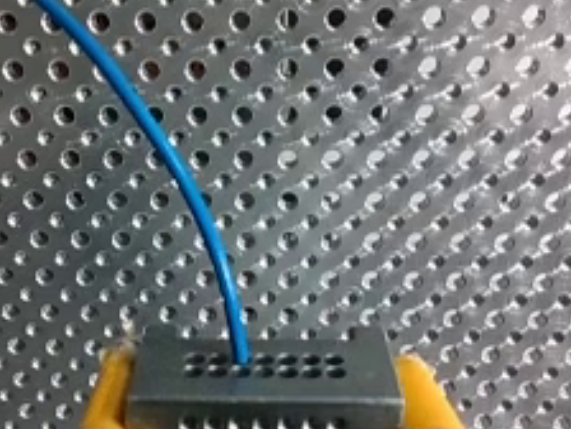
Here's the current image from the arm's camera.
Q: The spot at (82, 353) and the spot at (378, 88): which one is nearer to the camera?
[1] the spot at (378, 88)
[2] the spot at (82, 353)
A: [1] the spot at (378, 88)
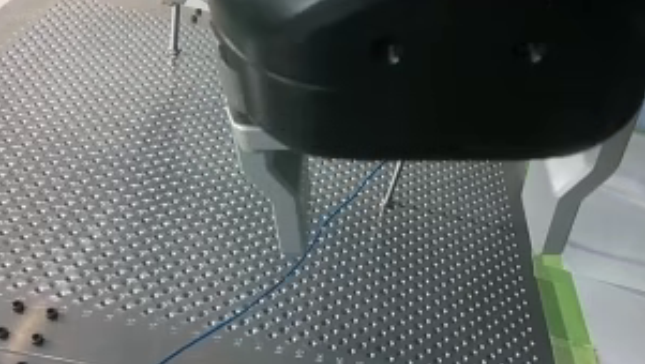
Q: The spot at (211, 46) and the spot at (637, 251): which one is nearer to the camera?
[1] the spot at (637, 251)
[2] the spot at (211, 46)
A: [1] the spot at (637, 251)
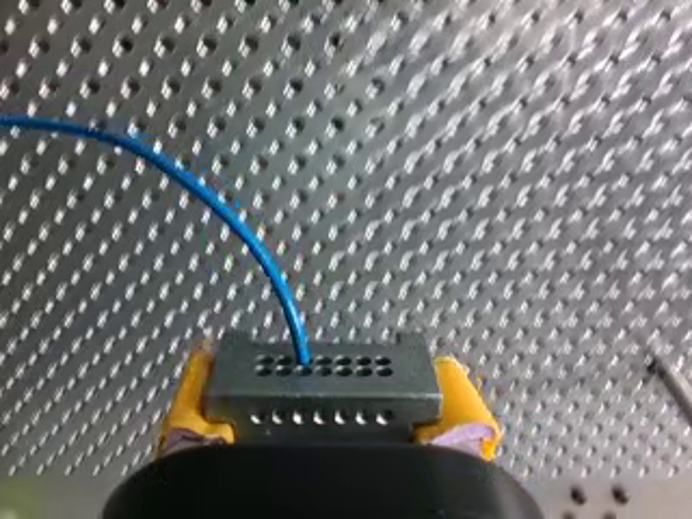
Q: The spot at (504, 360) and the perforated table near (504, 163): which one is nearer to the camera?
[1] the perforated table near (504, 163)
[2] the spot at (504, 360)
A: [1] the perforated table near (504, 163)
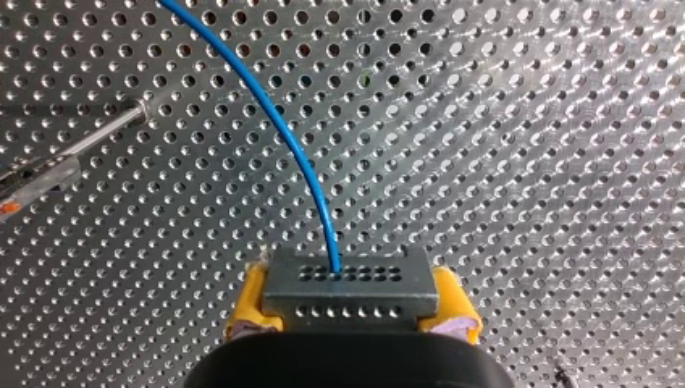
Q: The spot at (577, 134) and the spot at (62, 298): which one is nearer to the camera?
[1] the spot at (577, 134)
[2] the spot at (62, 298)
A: [1] the spot at (577, 134)
